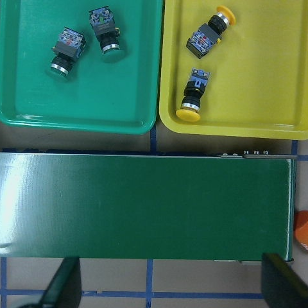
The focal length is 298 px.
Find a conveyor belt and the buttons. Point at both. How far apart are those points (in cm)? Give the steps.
Conveyor belt: at (10, 192), depth ≈ 43.0 cm
Buttons: at (194, 95), depth ≈ 45.5 cm
Difference across the image ≈ 30.5 cm
Depth difference = 45.5 - 43.0 = 2.5 cm
Distance = sqrt(difference across the image^2 + depth difference^2) = sqrt(30.5^2 + 2.5^2) = 30.6 cm
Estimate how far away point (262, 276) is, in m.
0.144
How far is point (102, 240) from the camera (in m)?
0.434
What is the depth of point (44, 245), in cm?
43.4
